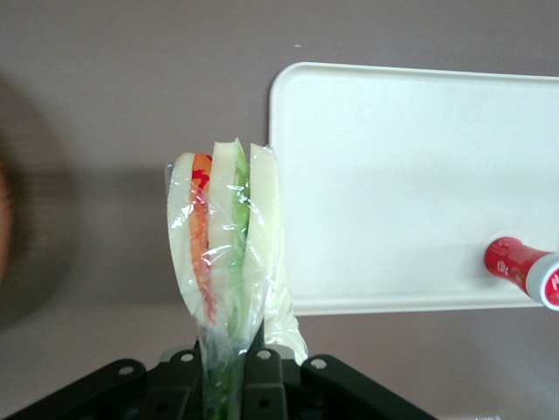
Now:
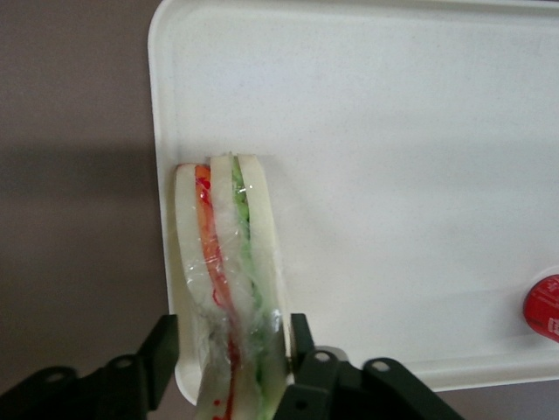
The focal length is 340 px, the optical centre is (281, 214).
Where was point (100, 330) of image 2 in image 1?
hidden
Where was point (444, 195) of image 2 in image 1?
[431, 182]
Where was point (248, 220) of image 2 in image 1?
moved
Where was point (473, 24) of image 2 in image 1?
[448, 83]
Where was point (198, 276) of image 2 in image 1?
moved
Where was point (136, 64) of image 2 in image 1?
[260, 103]
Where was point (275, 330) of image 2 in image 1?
moved
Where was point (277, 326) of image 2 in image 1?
moved
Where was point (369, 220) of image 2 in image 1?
[386, 196]
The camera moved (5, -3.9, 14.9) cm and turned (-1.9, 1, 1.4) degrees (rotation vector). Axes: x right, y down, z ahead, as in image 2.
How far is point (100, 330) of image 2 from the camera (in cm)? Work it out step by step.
Same point in image 1: hidden, so can't triangulate
Depth ≈ 22.0 cm
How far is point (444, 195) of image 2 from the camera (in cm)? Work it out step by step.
Same point in image 1: (431, 182)
Lens distortion: small
With the camera's turn undone = (431, 182) rotated by (1.9, -1, -1.4) degrees = (424, 167)
Shift in y = 167 − 195 = -28 px
Pixels from centre = 167 − 214 = -47 px
Depth = (focal length × move down − pixels from centre × move ahead) ÷ shift = (340 × (-3.9) − (-47) × 14.9) ÷ (-28) = (-1326 − (-700.3)) ÷ (-28) = -625.7 ÷ (-28) = 22.3 cm
